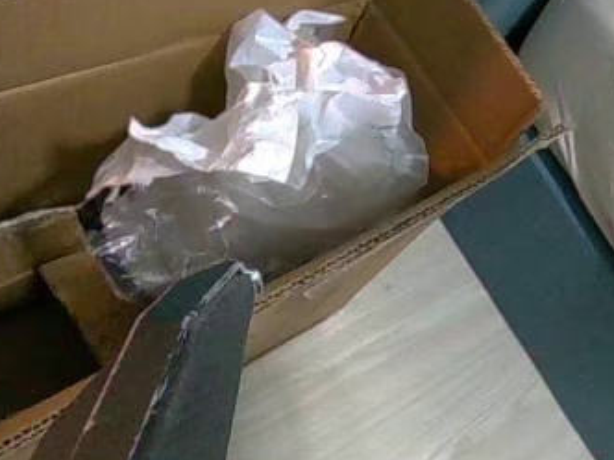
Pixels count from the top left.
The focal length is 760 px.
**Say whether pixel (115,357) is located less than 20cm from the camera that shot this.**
Yes.

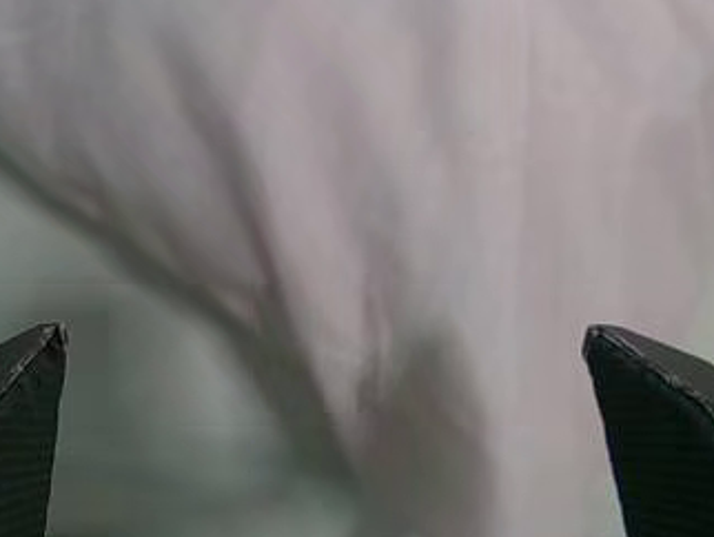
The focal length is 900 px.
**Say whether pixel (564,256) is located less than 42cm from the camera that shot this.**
Yes.

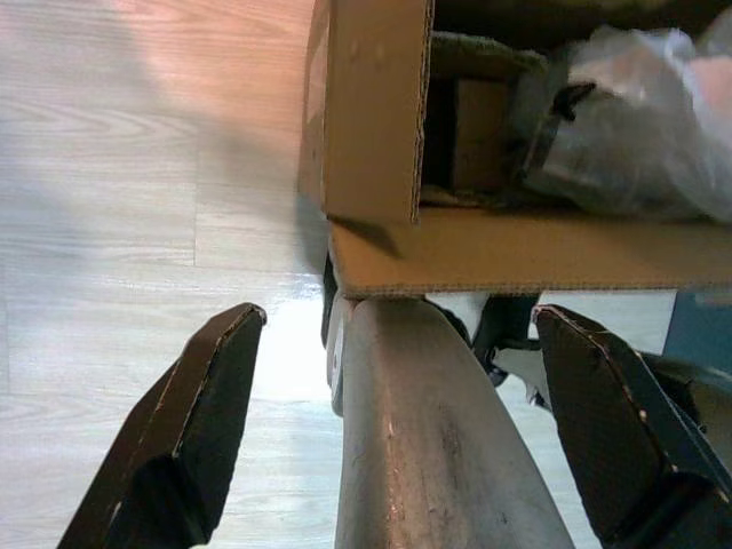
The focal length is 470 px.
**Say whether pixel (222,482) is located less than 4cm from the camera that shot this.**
No.

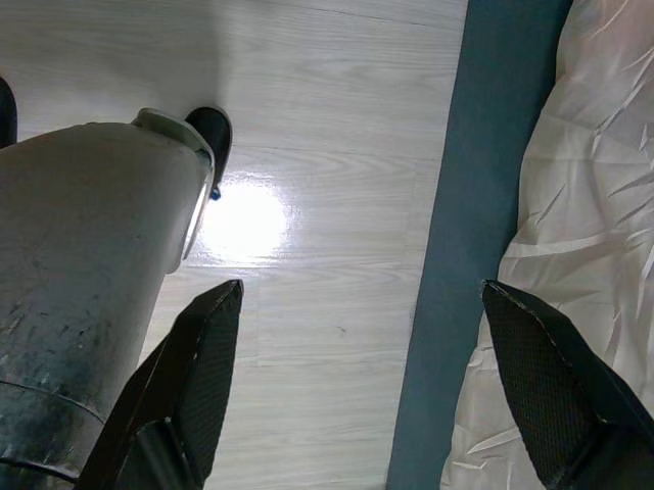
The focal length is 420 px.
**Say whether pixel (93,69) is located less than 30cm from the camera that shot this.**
No.

